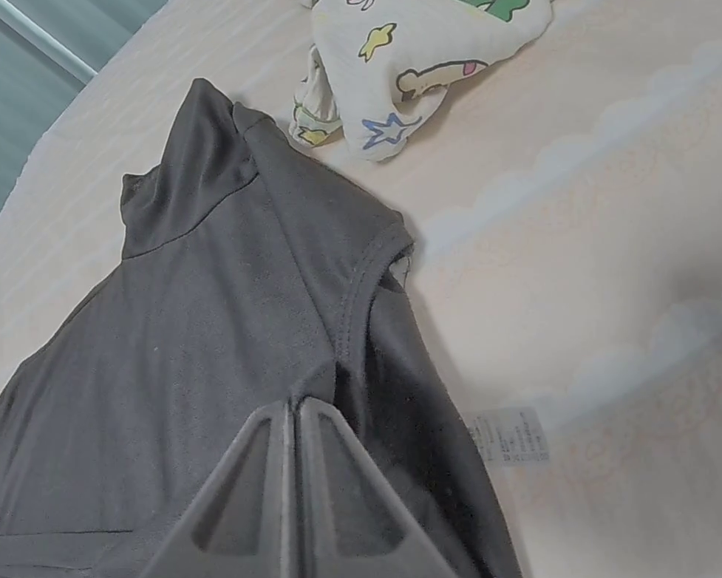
What distance separates point (366, 118) from point (508, 426)?
[1] 13.1 cm
[2] 8.8 cm
=> 1
How far is point (486, 395) from me, looking through this camera?
[1] 58.9 cm
[2] 21.7 cm
[3] 13.2 cm
[4] 35.7 cm
=> 3
what depth is point (586, 103) at
[1] 14.4 cm
[2] 29.9 cm
[3] 3.3 cm
[4] 6.9 cm
=> 1
